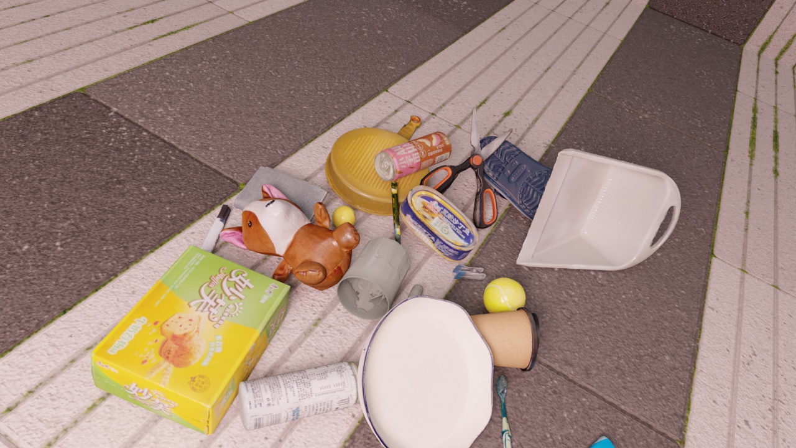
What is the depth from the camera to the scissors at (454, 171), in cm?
106.1
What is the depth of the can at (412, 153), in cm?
104.6
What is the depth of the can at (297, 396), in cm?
70.8
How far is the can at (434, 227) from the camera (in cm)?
98.4
